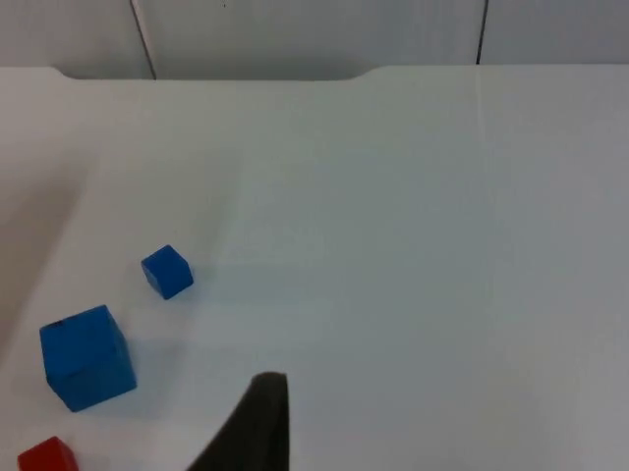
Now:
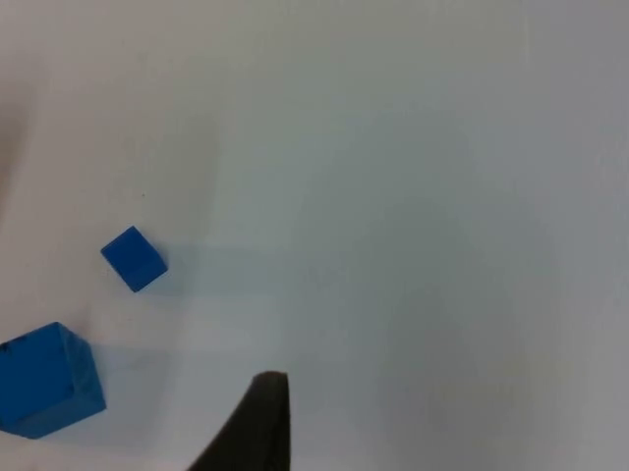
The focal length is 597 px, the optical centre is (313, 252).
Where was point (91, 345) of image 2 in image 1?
[126, 339]
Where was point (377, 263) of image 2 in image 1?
[367, 276]
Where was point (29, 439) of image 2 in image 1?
[72, 411]
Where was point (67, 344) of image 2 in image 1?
[111, 323]
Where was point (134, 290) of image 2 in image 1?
[165, 298]
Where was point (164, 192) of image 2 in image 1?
[192, 229]
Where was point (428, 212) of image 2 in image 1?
[408, 239]
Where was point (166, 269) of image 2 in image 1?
[192, 282]
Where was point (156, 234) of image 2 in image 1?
[185, 258]
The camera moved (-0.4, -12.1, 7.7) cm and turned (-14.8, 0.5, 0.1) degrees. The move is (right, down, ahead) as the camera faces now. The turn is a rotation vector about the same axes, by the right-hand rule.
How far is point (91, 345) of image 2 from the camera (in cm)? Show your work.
Match in image 1: (126, 339)
Lens distortion: small
Corrected for the turn = (126, 339) rotated by (14.8, -0.5, -0.1) degrees = (121, 184)
Parallax in y = 184 - 345 = -161 px
Pixels from centre = 184 - 252 = -68 px
Depth = (focal length * move down - pixels from centre * move ahead) / parallax = (597 * (-12.1) - (-68) * 7.7) / (-161) = (-7223.7 - (-523.6)) / (-161) = -6700.1 / (-161) = 41.6 cm
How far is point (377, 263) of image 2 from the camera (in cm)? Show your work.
Match in image 1: (367, 276)
Lens distortion: small
Corrected for the turn = (367, 276) rotated by (14.8, -0.5, -0.1) degrees = (363, 120)
Parallax in y = 120 - 263 = -143 px
Pixels from centre = 120 - 252 = -132 px
Depth = (focal length * move down - pixels from centre * move ahead) / parallax = (597 * (-12.1) - (-132) * 7.7) / (-143) = (-7223.7 - (-1016.4)) / (-143) = -6207.3 / (-143) = 43.4 cm
